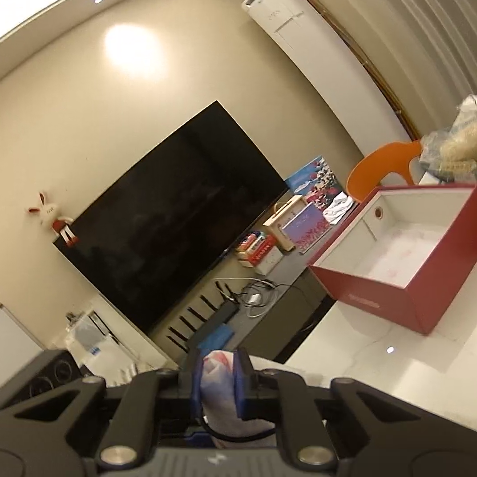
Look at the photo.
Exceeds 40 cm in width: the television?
Yes.
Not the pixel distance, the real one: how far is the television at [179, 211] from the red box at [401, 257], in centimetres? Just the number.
139
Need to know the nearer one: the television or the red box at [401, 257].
red box
